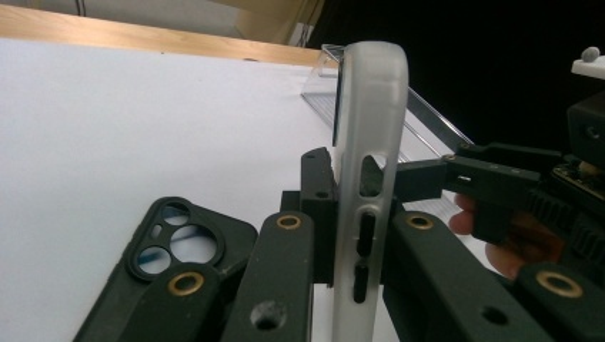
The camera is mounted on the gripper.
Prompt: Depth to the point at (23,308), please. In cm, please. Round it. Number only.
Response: 15

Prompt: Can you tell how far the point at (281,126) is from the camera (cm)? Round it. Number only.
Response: 35

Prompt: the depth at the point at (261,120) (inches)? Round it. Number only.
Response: 14

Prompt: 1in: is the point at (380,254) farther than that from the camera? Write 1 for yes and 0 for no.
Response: 1

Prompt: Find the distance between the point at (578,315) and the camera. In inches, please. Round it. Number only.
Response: 2

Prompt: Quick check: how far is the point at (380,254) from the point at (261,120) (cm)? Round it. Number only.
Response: 28

